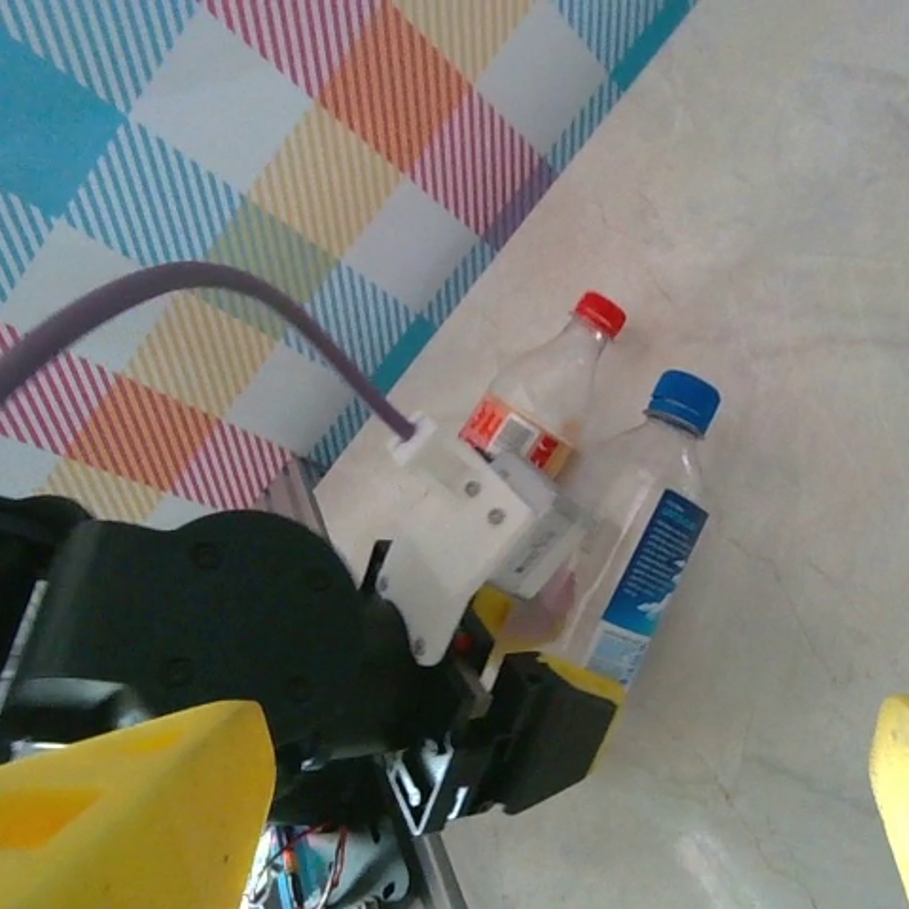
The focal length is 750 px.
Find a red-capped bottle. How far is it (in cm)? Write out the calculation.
Pixel: (536, 409)
Edges: (517, 358), (588, 403)
Size in pixels = √((588 - 517)² + (403 - 358)²) = 84 px
Real size ≈ 4.9 cm
Distance from the camera = focal length · real size / size in pixels = 750 · 4.9 / 84 = 43.8 cm
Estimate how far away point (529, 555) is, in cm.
26.3
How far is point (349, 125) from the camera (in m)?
0.557
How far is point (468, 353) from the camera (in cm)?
57.0
